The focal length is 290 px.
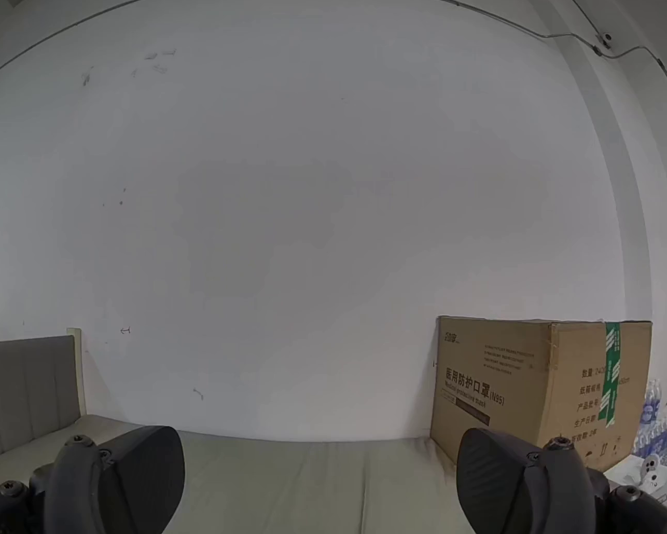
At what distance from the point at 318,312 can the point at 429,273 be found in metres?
0.45

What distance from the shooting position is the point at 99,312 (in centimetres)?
97.5

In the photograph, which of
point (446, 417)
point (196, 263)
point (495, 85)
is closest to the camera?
point (446, 417)

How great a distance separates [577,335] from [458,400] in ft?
1.56

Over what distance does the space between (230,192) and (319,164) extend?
36.7cm

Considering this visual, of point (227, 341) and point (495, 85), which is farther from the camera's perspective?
point (495, 85)

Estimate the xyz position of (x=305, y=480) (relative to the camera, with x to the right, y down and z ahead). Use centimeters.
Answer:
(-7.7, 60.7, 69.1)

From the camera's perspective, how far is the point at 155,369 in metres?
0.97

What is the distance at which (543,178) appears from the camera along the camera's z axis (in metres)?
1.22

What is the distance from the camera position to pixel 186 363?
0.98 m

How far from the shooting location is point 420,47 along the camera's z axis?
50.22 inches

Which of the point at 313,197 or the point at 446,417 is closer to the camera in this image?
the point at 446,417

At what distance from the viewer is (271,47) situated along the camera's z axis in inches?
47.87

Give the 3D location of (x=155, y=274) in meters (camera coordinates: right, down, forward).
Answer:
(-0.696, 0.017, 1.020)

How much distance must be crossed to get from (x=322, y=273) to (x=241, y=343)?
1.291 ft

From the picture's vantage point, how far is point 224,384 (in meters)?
0.98

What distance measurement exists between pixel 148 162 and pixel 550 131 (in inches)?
80.77

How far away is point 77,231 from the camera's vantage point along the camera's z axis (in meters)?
1.01

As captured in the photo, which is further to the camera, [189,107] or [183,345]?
[189,107]

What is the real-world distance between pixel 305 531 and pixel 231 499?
0.22 metres

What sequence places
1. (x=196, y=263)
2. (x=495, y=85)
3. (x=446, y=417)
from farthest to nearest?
(x=495, y=85) → (x=196, y=263) → (x=446, y=417)

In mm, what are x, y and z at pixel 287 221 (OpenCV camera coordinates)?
(-173, -171, 1089)

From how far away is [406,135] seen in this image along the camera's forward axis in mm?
1181
